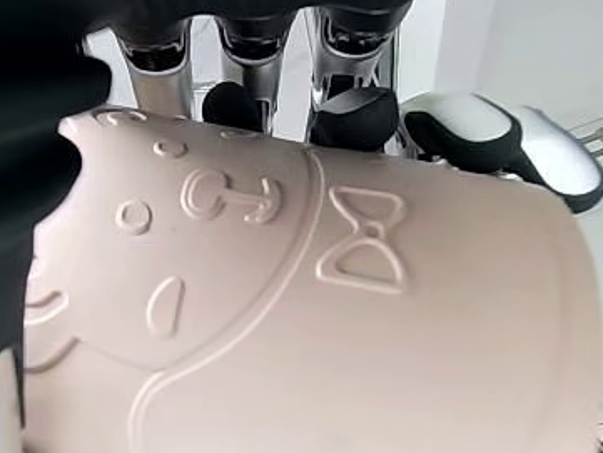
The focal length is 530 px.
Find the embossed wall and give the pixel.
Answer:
(339,360)

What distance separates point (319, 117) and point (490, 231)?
0.167ft

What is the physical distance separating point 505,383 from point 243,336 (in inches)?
1.86

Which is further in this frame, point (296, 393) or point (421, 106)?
point (421, 106)

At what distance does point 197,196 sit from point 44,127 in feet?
0.161

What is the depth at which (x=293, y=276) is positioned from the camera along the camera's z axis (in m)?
0.098

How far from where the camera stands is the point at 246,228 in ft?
0.331

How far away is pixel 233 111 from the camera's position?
0.161 m

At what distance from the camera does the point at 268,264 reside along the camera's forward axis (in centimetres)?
9.8

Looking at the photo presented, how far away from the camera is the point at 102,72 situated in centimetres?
6.1

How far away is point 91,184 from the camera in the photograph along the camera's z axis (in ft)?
0.333

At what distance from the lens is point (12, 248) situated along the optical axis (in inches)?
2.21

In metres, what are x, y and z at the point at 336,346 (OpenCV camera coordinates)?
(0.006, 0.021, 0.094)

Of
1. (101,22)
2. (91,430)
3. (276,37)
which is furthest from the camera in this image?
(276,37)

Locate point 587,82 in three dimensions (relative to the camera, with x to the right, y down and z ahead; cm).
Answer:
(33.5, -17.0, 68.5)

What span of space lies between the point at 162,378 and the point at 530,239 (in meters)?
0.079

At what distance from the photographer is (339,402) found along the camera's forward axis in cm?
9.2
